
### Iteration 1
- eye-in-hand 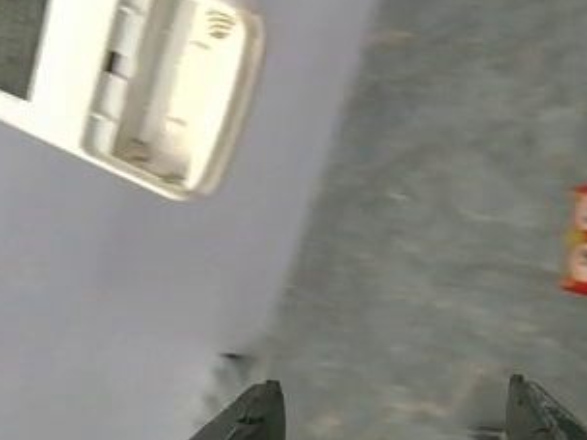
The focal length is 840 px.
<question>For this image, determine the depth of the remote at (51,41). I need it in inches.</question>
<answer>8.7 inches.</answer>
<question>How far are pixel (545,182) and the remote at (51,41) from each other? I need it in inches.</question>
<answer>10.8 inches.</answer>
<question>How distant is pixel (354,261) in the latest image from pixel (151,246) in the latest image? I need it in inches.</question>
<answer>8.9 inches.</answer>

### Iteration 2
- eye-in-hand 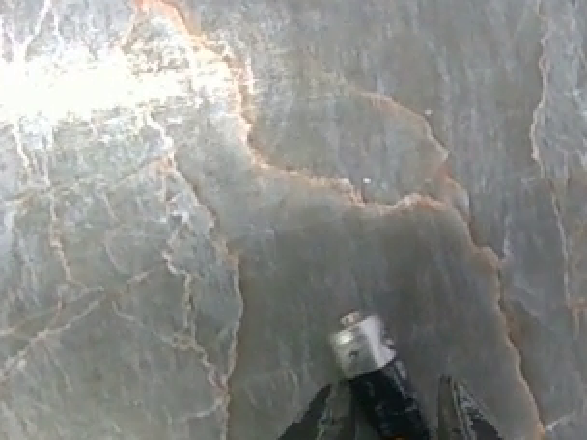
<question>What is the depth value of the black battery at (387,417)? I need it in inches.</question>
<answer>5.8 inches.</answer>
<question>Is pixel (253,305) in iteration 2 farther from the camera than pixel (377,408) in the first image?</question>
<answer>No.</answer>
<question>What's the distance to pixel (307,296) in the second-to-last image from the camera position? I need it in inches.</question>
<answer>25.7 inches.</answer>
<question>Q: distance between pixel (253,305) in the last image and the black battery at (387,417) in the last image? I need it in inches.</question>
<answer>1.2 inches.</answer>
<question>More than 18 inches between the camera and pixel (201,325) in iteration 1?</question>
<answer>Yes.</answer>
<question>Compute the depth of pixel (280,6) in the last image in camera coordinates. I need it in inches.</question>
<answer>5.9 inches.</answer>
